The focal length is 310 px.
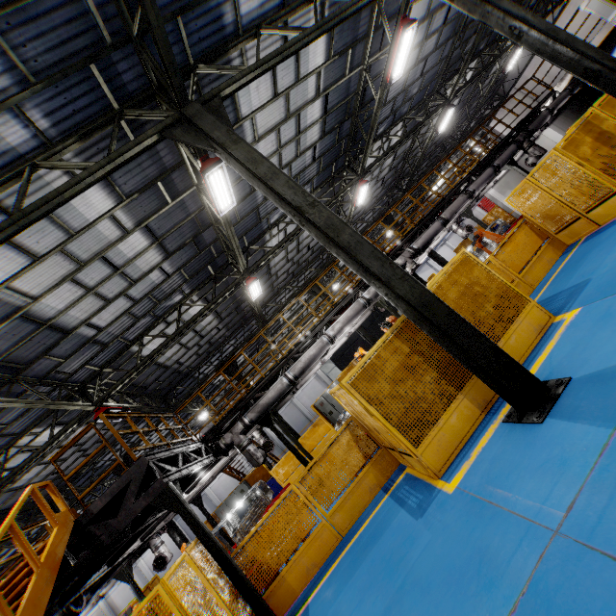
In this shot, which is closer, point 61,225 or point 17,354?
point 61,225

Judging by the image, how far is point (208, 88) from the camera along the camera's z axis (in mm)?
7414

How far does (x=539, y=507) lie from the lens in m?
3.15

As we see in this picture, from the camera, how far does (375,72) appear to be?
39.9ft

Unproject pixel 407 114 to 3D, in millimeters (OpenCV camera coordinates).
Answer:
(5458, -10626, 16875)

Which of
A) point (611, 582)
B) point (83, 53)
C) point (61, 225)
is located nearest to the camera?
point (611, 582)

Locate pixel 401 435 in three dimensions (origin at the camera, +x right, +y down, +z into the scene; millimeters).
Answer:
(1638, 2226, 5375)

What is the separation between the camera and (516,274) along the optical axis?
8711 millimetres

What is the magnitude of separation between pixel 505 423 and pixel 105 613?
39372 mm

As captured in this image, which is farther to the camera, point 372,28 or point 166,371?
point 166,371

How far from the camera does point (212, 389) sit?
2628 cm

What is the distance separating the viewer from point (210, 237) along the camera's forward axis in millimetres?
11500

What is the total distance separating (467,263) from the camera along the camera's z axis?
6551 mm

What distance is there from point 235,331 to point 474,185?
15546 mm

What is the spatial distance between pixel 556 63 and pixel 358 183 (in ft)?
29.7

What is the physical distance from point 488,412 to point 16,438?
15.0 metres

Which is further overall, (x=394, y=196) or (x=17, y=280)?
(x=394, y=196)

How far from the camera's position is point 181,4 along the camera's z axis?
586 centimetres

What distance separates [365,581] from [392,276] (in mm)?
4690

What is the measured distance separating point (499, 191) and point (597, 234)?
60.0ft

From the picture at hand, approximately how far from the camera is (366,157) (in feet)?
46.2

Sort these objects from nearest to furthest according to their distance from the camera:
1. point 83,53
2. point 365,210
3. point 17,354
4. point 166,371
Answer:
1. point 83,53
2. point 17,354
3. point 166,371
4. point 365,210

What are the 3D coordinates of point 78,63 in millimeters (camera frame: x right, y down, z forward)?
(-3939, -4203, 5285)
